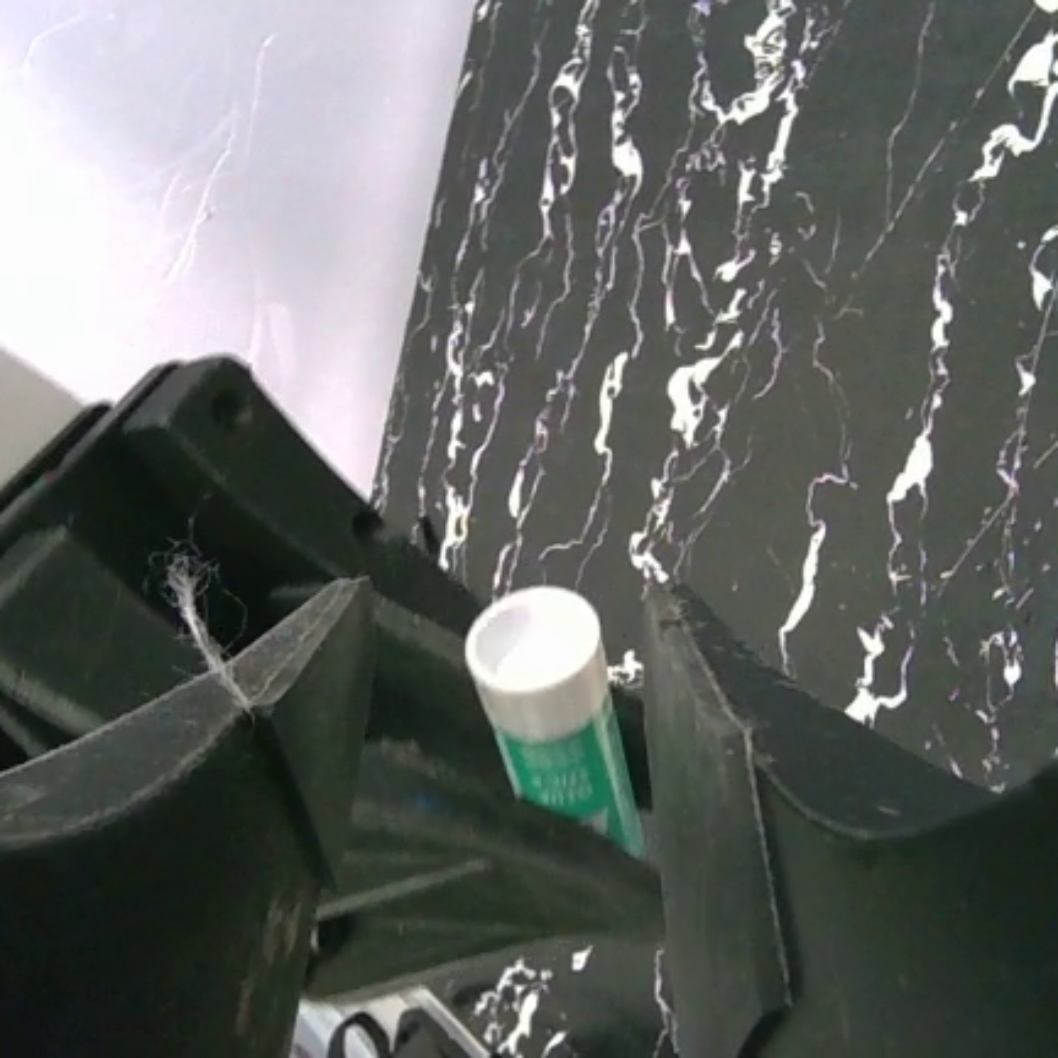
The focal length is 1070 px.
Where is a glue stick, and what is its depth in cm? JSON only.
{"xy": [537, 652], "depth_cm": 15.5}
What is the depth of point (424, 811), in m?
0.164
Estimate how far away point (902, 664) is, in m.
0.405
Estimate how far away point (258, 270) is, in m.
0.675
